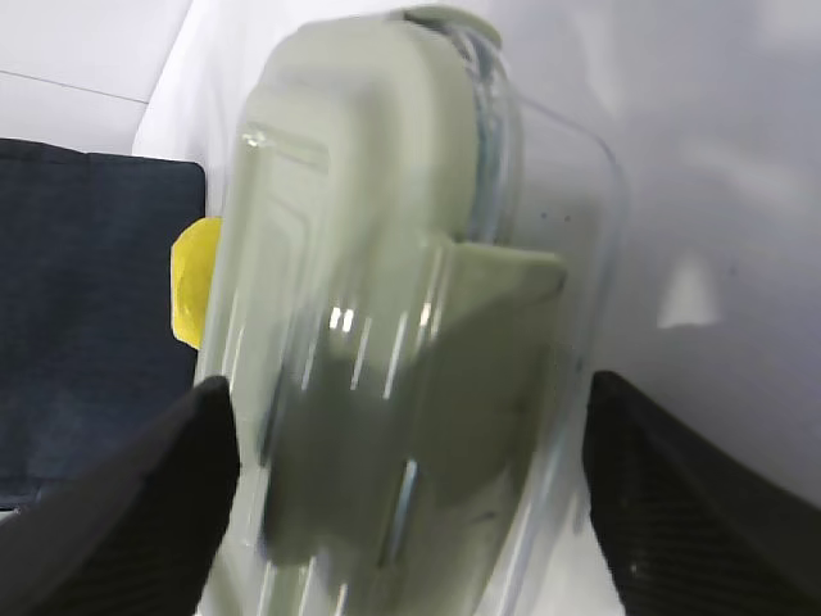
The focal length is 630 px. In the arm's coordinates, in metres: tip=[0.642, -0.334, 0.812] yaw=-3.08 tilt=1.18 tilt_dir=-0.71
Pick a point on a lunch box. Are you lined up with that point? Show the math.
Lunch box: at (386, 322)
Spot straight below the gripper: (407, 416)
Gap right in the image ≈ 0.028 m, ignoring height (the point only appears left of the landing spot because of the viewpoint)
Gap up in the image ≈ 0.010 m
Image right, in the arm's axes = (cos(yaw), sin(yaw)) = (cos(-3.08), sin(-3.08)) = (-0.998, -0.062)
Image up, in the arm's axes = (-sin(yaw), cos(yaw)) = (0.062, -0.998)
Move = gap right * image right + gap up * image up = 0.028 * (-0.998, -0.062) + 0.010 * (0.062, -0.998) = (-0.027, -0.012) m
New position = tip + move = (0.642, -0.334) + (-0.027, -0.012) = (0.615, -0.346) m
Length of the move = sqrt((-0.027)^2 + (-0.012)^2) = 0.030 m
Lined up (within 0.02 m)? 0.030 >= 0.02, so no
